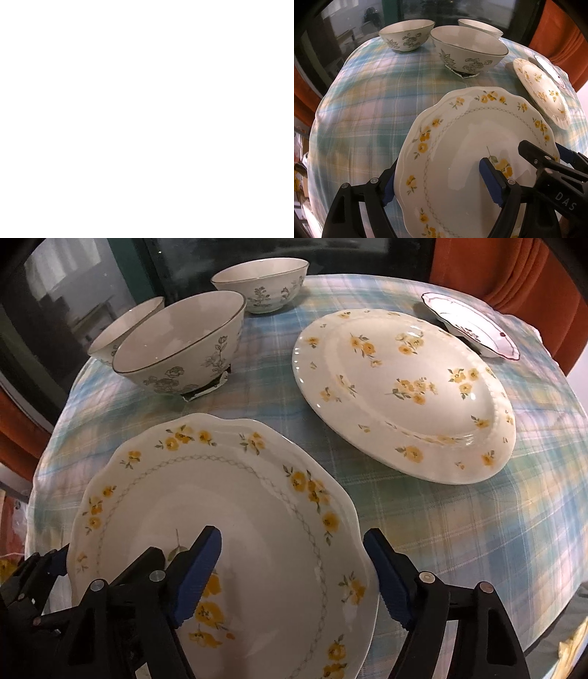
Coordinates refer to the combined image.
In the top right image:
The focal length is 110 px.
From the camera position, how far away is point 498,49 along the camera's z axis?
0.441 ft

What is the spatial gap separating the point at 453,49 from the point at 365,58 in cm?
25.8

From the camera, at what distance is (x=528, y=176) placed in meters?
0.108

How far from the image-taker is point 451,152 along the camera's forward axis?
0.113m

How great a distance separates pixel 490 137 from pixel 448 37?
182mm

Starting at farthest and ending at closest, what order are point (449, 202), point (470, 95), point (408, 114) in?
point (408, 114), point (470, 95), point (449, 202)

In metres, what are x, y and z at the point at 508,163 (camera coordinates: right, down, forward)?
(0.080, 0.043, 0.116)

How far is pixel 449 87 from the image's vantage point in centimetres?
16.5

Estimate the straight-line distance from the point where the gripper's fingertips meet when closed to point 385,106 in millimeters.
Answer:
104

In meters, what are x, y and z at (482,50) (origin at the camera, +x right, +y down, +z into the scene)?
(0.074, -0.141, 0.161)

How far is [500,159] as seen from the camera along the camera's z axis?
11.7 cm

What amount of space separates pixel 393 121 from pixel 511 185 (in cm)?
14.4

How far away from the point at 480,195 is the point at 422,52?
27.8 cm

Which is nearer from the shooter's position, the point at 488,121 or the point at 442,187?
the point at 442,187

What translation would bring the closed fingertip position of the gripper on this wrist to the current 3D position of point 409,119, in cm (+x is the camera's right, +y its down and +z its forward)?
(-4.1, -4.6, 0.9)

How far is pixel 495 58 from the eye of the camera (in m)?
0.112

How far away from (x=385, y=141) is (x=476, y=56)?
0.150 metres

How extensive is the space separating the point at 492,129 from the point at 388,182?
0.124 metres

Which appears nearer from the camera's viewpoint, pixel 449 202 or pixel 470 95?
pixel 449 202

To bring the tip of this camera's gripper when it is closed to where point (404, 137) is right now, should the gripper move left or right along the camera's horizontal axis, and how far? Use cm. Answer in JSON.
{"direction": "left", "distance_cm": 4.5}

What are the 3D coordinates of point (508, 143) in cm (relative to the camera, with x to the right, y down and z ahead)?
(8.4, 2.0, 12.5)

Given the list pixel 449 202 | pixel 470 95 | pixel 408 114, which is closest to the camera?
pixel 449 202

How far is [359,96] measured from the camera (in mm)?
151

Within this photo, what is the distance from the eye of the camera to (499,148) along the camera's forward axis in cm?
12.3

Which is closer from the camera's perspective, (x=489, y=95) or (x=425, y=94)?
(x=489, y=95)

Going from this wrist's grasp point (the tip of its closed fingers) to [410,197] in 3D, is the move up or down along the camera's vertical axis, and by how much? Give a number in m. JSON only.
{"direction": "down", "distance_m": 0.022}

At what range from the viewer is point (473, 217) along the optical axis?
0.295 feet
